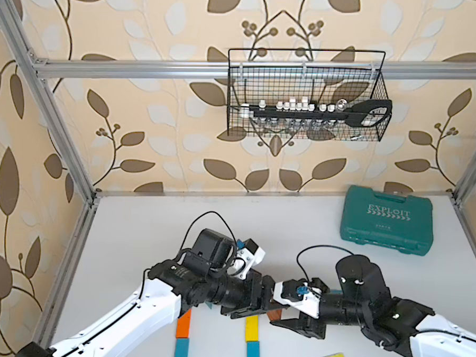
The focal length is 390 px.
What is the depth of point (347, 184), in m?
1.219
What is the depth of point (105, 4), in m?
0.841
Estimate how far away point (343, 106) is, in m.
0.812
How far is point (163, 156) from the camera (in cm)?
115.4
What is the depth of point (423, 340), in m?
0.553
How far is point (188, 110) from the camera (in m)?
1.041
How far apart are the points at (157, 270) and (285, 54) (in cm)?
62.1
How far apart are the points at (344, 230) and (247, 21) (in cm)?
58.2
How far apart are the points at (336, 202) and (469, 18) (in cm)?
55.7
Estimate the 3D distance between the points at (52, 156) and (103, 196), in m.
0.209
